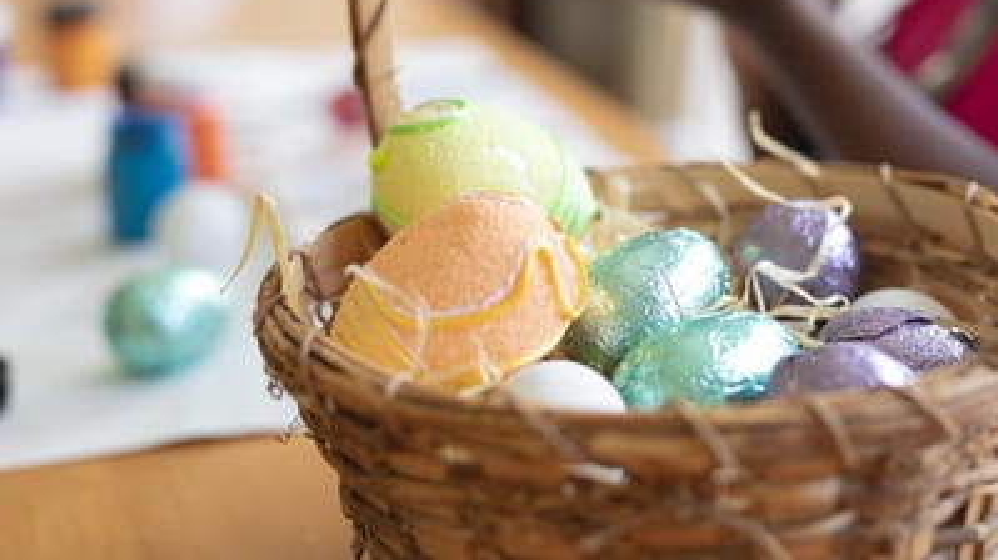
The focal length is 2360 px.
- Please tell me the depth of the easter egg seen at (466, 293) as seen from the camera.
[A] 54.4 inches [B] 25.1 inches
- [B] 25.1 inches
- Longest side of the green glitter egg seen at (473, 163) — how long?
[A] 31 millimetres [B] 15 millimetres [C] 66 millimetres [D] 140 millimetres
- [C] 66 millimetres
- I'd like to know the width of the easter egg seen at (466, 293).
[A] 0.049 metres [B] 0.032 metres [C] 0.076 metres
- [A] 0.049 metres
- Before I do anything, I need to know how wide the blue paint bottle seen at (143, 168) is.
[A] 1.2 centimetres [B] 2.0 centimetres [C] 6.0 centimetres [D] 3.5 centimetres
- [D] 3.5 centimetres
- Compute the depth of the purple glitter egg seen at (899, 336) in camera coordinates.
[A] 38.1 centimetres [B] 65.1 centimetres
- [B] 65.1 centimetres
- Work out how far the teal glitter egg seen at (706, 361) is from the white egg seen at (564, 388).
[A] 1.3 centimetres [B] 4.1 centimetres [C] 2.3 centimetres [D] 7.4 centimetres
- [B] 4.1 centimetres
